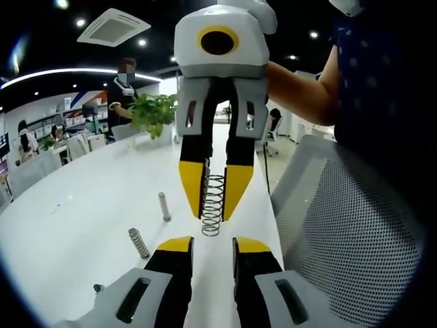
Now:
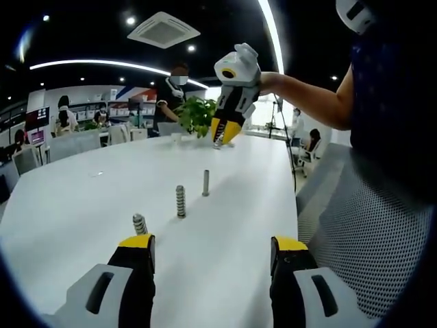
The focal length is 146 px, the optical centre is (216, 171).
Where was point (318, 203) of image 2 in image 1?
[299, 206]
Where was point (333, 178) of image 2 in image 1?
[315, 177]
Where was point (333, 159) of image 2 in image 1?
[312, 154]
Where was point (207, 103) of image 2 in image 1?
[158, 100]
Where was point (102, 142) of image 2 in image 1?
[62, 157]
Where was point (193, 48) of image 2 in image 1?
[144, 42]
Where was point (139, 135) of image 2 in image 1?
[97, 142]
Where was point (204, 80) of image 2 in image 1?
[158, 73]
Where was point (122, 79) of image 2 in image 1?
[75, 85]
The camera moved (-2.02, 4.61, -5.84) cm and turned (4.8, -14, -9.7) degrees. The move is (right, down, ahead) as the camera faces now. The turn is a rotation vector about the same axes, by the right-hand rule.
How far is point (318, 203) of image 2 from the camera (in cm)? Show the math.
In image 1: (299, 206)
Lens distortion: too large to triangulate
Depth by eye ≈ 24.5 cm
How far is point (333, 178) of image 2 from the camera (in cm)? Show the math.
In image 1: (315, 177)
Lens distortion: too large to triangulate
Depth by eye ≈ 22.4 cm
